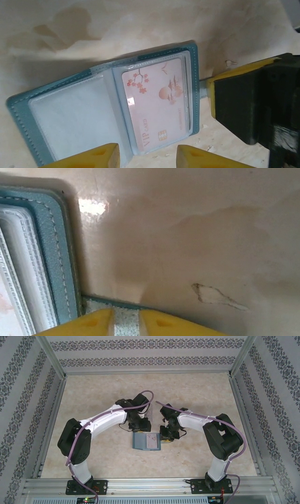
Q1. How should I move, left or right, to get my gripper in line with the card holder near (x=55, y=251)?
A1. left

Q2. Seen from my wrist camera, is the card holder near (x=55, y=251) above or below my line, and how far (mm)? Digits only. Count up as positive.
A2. 29

